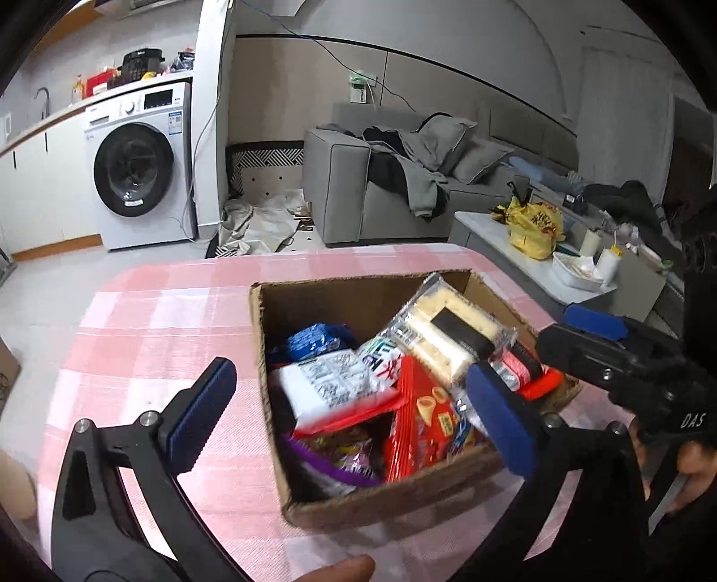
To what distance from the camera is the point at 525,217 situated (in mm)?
1077

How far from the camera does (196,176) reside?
1929 mm

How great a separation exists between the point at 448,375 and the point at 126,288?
556mm

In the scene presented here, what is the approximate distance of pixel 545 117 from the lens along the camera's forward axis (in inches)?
108.98

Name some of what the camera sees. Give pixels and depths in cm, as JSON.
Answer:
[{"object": "blue packet", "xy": [314, 340], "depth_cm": 24.2}, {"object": "tablecloth", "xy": [157, 323], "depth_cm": 34.6}, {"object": "grey sofa", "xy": [387, 212], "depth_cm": 201.3}, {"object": "pale cracker pack", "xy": [448, 331], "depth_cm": 23.5}, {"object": "washing machine", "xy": [135, 175], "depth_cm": 166.5}]

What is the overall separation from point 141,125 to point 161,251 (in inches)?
43.04

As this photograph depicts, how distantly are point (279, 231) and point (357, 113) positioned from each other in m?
1.446

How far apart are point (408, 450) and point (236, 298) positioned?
0.353 metres

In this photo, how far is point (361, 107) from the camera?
238.1 centimetres

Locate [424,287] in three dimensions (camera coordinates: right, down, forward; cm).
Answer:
(7.1, 0.5, 26.6)

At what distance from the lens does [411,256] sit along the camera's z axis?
626mm

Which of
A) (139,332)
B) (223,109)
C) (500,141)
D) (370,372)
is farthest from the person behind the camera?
(500,141)

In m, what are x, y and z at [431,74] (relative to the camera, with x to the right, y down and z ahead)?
(0.866, -2.271, 2.288)

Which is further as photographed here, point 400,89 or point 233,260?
point 400,89

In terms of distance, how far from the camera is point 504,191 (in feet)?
7.108

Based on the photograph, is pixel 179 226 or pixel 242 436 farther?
pixel 179 226

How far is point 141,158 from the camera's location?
5.191 ft

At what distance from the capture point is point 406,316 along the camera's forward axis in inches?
10.13
